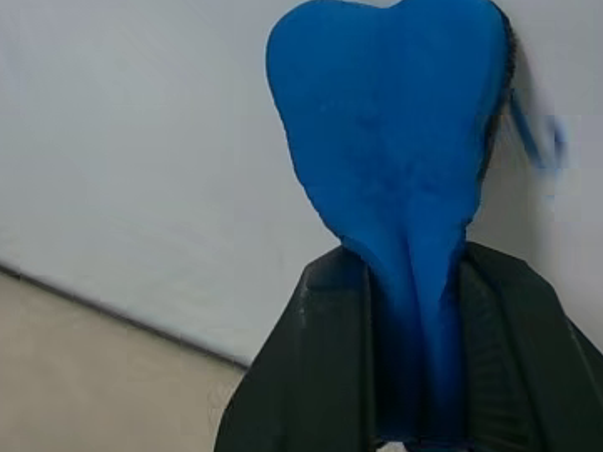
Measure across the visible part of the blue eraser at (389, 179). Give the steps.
Actual size ~ 6.3 cm
Edges: (389, 7), (389, 439)
Size in the image = 439 - 7 = 432 px
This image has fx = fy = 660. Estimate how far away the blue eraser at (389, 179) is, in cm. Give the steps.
Distance from the camera = focal length * actual size / size in the image = 660 * 6.3 / 432 = 9.6 cm
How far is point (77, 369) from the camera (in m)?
0.179
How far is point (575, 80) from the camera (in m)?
0.100
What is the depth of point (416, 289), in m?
0.087
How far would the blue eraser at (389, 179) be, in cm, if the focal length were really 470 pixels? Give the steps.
Distance from the camera = focal length * actual size / size in the image = 470 * 6.3 / 432 = 6.9 cm
